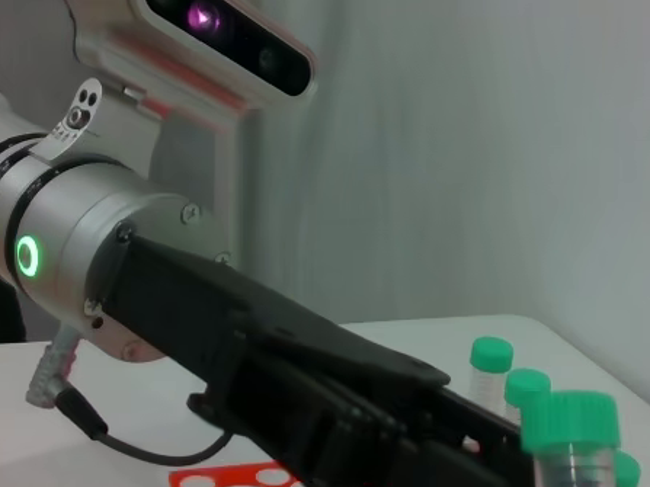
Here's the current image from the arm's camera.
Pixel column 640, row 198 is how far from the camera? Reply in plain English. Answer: Around 677 mm.
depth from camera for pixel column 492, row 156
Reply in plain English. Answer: Looks like 866 mm.
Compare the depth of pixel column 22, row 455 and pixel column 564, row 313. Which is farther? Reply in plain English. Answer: My answer is pixel column 564, row 313.
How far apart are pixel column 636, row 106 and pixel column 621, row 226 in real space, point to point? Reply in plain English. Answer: Just about 94 mm.
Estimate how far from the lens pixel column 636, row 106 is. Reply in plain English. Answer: 677 mm from the camera.
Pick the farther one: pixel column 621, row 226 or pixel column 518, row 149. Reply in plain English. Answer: pixel column 518, row 149
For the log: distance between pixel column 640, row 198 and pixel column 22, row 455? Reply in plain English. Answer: Roughly 477 mm.
